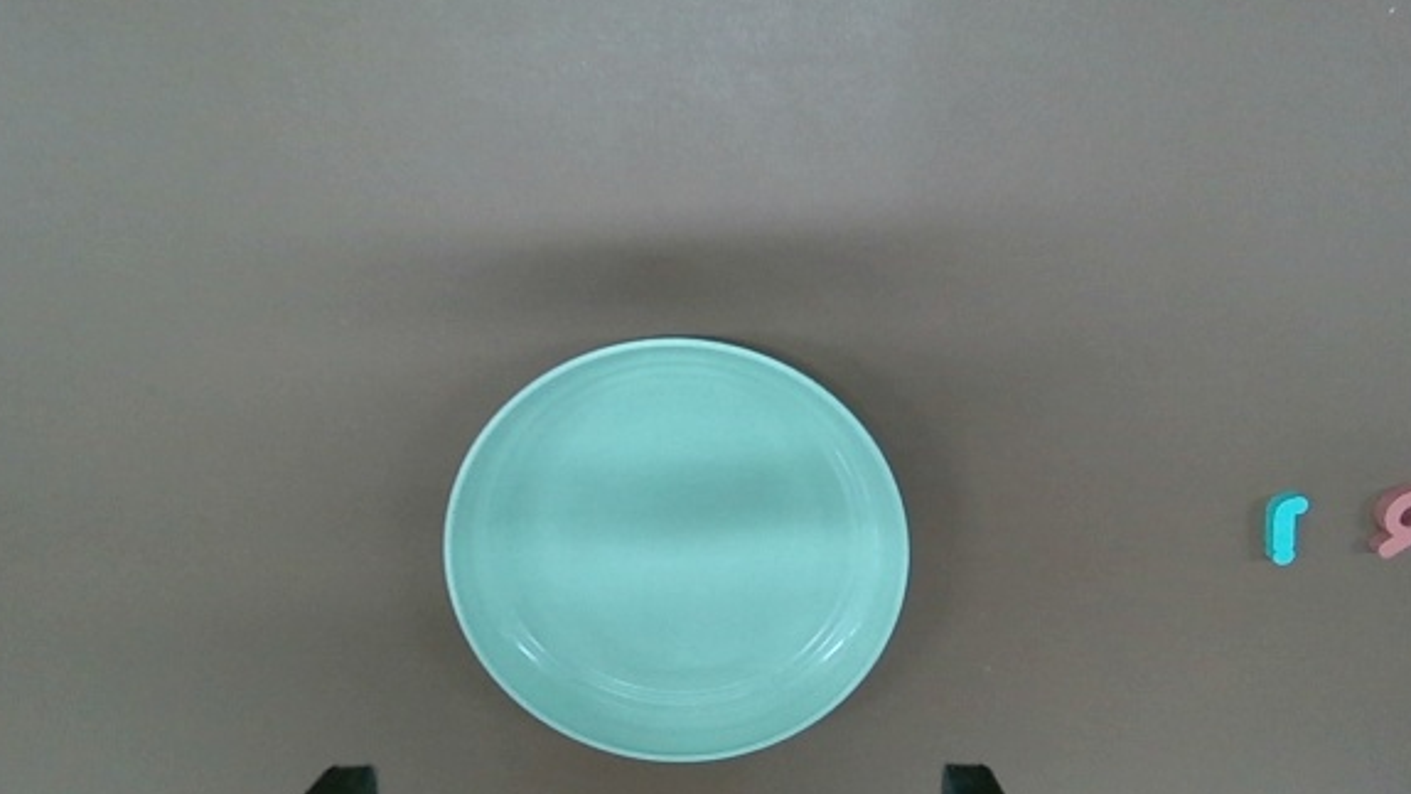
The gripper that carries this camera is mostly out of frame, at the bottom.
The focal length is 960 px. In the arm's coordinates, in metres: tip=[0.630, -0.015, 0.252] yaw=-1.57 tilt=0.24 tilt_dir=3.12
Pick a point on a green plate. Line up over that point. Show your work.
Green plate: pixel (677, 549)
Spot straight below the gripper: (700, 382)
Offset right in the image: about -0.012 m
Offset up in the image: about -0.078 m
Image right, in the arm's axes = (cos(yaw), sin(yaw)) = (cos(-1.57), sin(-1.57)) = (0.001, -1.000)
Image up, in the arm's axes = (-sin(yaw), cos(yaw)) = (1.000, 0.001)
Move = offset right * image right + offset up * image up = -0.012 * (0.001, -1.000) + (-0.078) * (1.000, 0.001) = (-0.078, 0.012) m
Goal = tip + move = (0.630, -0.015) + (-0.078, 0.012) = (0.552, -0.003) m
Length of the move = sqrt((-0.078)^2 + 0.012^2) = 0.079 m
Lined up before the move (within 0.02 m)? 0.079 >= 0.02, so no
